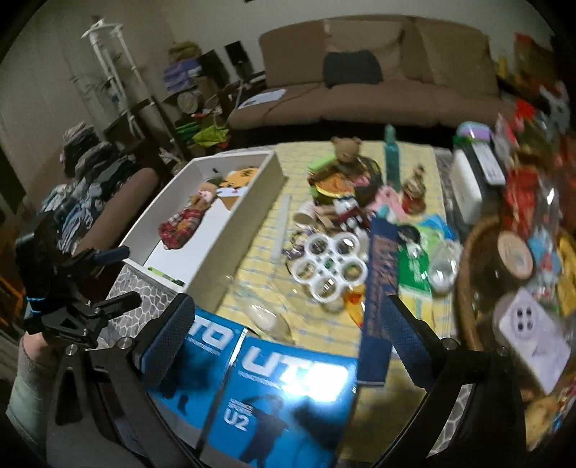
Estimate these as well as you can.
Query: Which of point (x=410, y=156) and point (x=442, y=228) is at the front, depth-wise?
Result: point (x=442, y=228)
Query: Looking at this photo, would you say point (x=243, y=343) is nearer to the camera than the white box located at (x=248, y=215)? Yes or no?
Result: Yes
Query: Tell me how far into the scene point (x=233, y=413) sits, measured from the camera. In metres, please. No need to be exact. Leave out the unit.
Result: 0.22
Query: Is point (x=201, y=215) further back in the scene than point (x=374, y=189)? Yes or no?
Result: Yes
Query: If you stretched a string from the white box located at (x=248, y=215) straight to point (x=201, y=215), how long would it be, in metres? No need to be exact. Leave out the unit.
Result: 0.21
Query: Given 0.2 m, is point (x=322, y=182) nearer the camera than that? Yes or no?
Result: No
